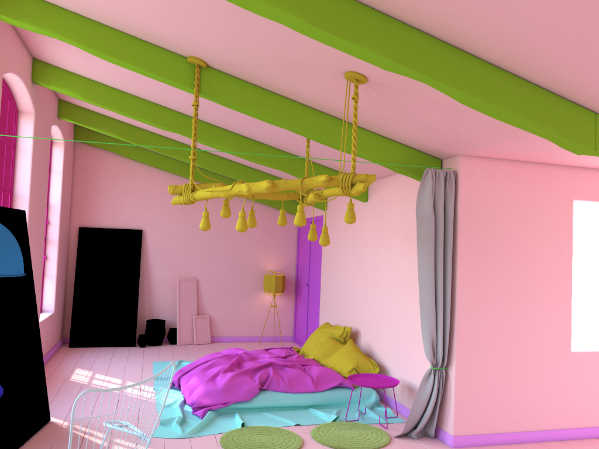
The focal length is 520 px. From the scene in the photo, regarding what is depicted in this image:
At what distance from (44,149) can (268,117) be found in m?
3.94

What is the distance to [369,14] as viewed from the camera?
3.19 metres

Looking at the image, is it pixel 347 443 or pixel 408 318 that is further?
pixel 408 318

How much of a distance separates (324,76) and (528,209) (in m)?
2.69

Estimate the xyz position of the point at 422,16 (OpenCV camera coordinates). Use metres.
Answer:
(0.74, -1.29, 3.13)

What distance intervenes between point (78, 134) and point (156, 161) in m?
1.48

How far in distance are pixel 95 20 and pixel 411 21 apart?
9.74ft

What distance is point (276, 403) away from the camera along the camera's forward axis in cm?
610

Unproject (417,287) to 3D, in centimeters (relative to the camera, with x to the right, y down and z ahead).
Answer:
(136, 66, 597)

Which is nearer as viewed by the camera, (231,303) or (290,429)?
(290,429)

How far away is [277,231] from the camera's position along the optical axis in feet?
35.8

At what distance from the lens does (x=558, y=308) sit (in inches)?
218

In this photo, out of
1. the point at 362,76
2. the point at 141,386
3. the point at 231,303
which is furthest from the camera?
the point at 231,303

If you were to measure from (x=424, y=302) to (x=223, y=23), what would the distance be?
127 inches

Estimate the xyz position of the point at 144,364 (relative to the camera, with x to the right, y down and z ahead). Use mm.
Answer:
(-2471, 2134, 8253)

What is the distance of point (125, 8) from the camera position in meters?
4.23

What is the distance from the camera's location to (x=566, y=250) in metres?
5.60

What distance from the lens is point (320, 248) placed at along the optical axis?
31.0 feet

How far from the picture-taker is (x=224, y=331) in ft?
34.6

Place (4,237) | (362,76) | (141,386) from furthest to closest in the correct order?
(141,386) > (362,76) > (4,237)

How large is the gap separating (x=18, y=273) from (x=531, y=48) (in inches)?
124

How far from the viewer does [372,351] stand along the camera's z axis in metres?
7.07

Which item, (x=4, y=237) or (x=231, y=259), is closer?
(x=4, y=237)
